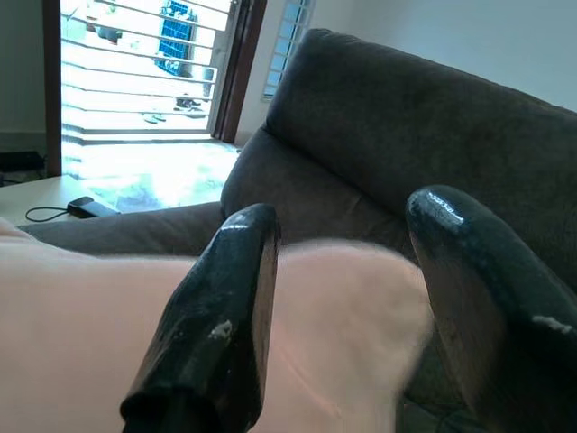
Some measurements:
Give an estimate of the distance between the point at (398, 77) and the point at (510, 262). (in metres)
That's roughly 0.512 m.
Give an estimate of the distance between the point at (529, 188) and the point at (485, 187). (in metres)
That's roughly 0.046 m.
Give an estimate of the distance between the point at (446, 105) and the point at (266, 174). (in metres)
That's roughly 0.308 m.
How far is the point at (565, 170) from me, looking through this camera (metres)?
That's 0.407 m.
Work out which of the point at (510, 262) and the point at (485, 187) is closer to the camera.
The point at (510, 262).
